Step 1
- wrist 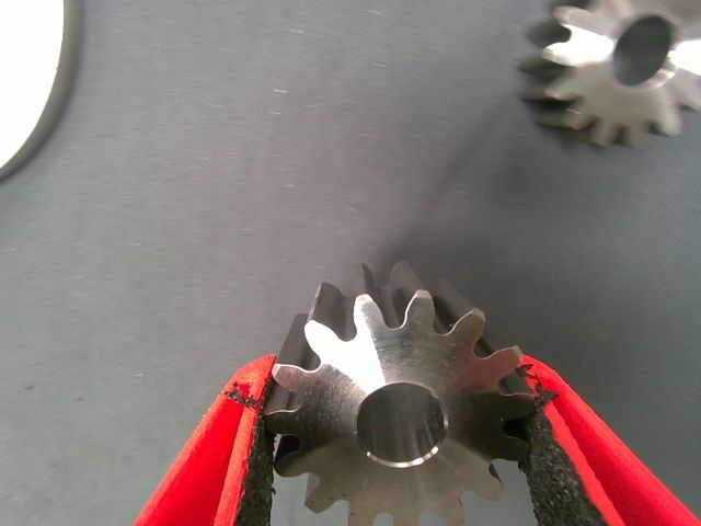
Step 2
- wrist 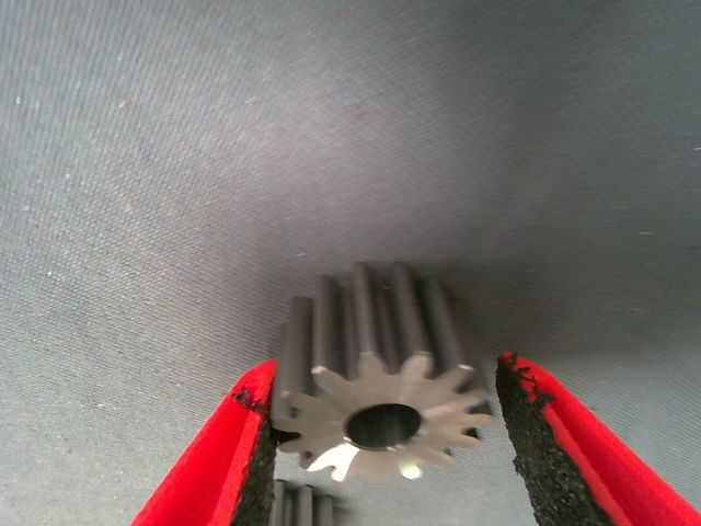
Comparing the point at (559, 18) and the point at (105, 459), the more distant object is the point at (105, 459).
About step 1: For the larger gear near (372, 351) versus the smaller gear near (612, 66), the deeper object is the smaller gear.
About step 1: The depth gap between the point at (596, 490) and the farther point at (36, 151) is 2.9 inches.
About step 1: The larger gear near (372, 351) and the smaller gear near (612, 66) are 4.5 inches apart.
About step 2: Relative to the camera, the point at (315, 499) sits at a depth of 5.6 inches.
